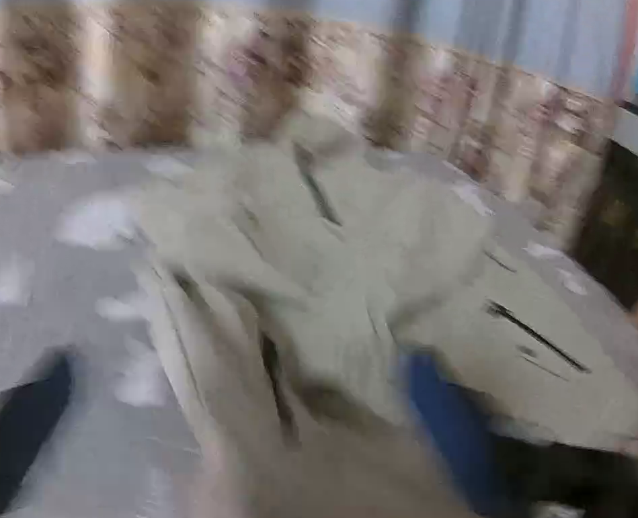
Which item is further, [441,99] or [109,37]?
[441,99]

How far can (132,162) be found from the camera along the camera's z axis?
56.6 cm

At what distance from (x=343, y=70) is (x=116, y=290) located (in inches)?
25.49

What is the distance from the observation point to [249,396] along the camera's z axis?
27.7 cm

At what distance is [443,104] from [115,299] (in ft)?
2.65

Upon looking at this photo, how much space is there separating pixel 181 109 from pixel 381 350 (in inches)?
24.54

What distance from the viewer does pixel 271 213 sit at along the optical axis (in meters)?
0.46

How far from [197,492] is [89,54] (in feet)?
2.02

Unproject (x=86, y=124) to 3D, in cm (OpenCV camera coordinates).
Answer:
(-37.7, -22.1, 57.6)

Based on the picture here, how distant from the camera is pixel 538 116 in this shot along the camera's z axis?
95.1 cm

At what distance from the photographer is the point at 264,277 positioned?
1.270 feet

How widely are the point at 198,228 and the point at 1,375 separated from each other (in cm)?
25.1

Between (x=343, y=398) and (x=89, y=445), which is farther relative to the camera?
(x=343, y=398)

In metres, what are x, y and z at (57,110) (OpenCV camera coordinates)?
(-0.461, -0.266, 0.598)

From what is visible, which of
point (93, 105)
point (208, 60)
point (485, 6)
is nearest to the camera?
point (93, 105)

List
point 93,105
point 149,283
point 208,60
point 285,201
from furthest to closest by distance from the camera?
point 208,60
point 93,105
point 285,201
point 149,283

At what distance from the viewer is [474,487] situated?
76mm

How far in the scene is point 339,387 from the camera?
310 millimetres

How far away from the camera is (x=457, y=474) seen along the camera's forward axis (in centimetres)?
8.5

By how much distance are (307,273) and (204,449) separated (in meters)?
0.22

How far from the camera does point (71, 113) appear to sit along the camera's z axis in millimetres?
614

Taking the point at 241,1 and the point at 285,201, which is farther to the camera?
the point at 241,1

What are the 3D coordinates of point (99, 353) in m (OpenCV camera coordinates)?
(-0.171, 0.079, 0.291)
